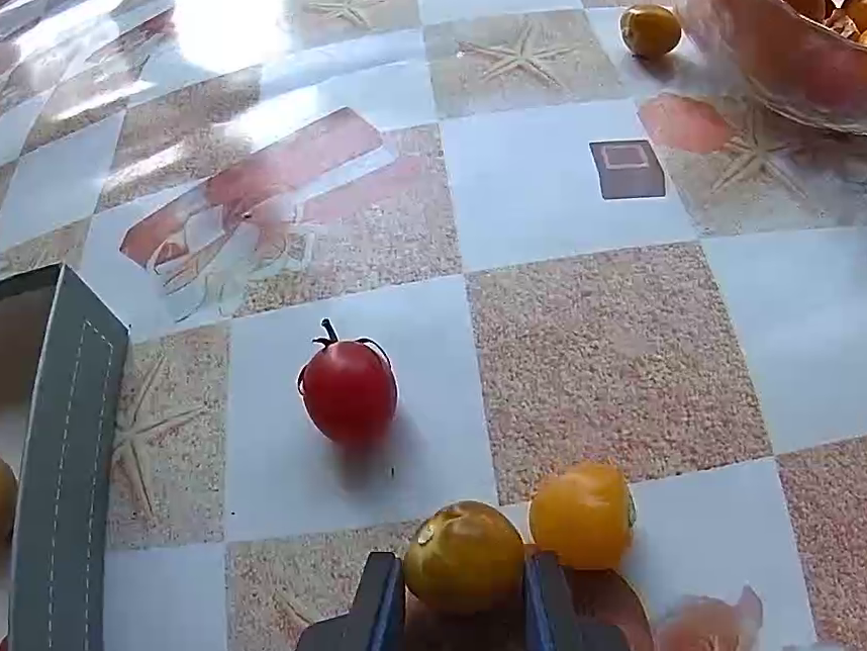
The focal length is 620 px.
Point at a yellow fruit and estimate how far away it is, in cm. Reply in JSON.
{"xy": [652, 31], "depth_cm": 18.3}
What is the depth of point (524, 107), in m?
0.189
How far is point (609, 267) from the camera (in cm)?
15.9
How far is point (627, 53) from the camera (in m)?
0.198
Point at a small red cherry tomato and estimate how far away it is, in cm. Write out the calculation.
Pixel: (349, 387)
Edges: (326, 434), (372, 341)
Apparent span = sqrt((372 - 326)^2 + (434 - 341)^2) = 104 px
Physical span ≈ 2.3 cm
Depth = focal length * physical span / apparent span = 620 * 2.3 / 104 = 13.7 cm
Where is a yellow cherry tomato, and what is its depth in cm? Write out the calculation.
Pixel: (585, 505)
Edges: (582, 463), (582, 568)
Apparent span = 568 - 463 = 105 px
Physical span ≈ 2.1 cm
Depth = focal length * physical span / apparent span = 620 * 2.1 / 105 = 12.4 cm
